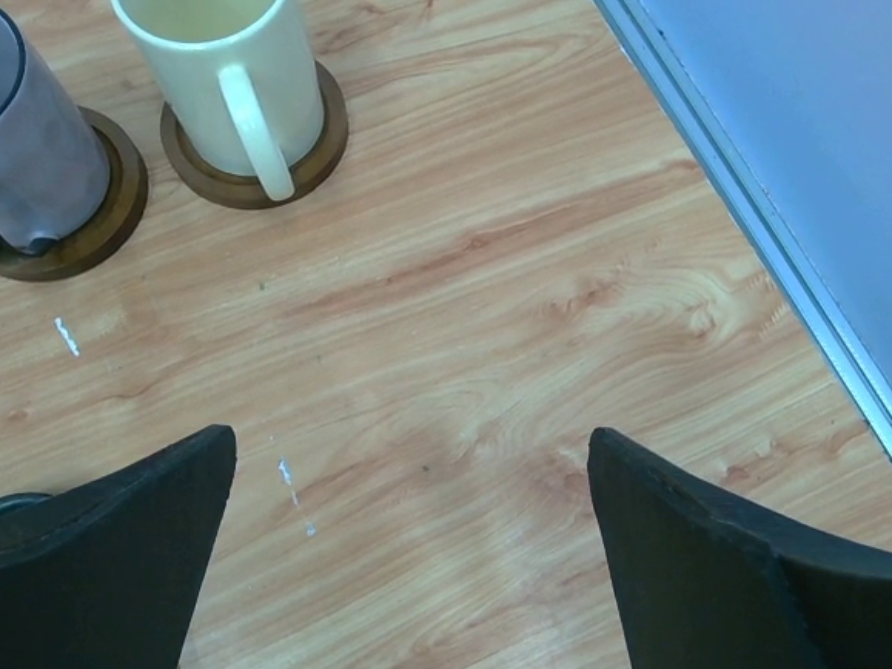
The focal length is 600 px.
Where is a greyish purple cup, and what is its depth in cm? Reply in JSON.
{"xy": [26, 162], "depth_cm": 27.0}
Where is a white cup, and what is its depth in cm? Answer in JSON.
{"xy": [231, 62], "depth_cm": 26.0}
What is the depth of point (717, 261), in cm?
34.3
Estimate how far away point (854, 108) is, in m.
0.32
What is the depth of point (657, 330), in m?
0.33
